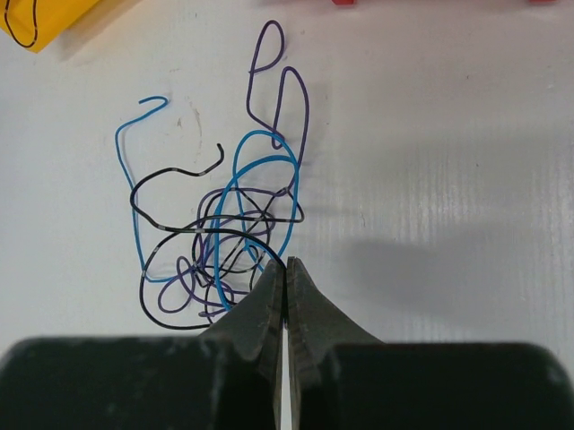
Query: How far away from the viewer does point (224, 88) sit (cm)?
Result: approx. 24.5 centimeters
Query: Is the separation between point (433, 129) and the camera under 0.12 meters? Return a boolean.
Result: false
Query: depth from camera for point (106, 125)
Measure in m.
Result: approx. 0.300 meters
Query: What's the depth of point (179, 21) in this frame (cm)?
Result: approx. 26.2 centimeters
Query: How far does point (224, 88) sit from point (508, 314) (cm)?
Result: approx. 20.1 centimeters
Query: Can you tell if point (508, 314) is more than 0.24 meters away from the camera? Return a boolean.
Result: false
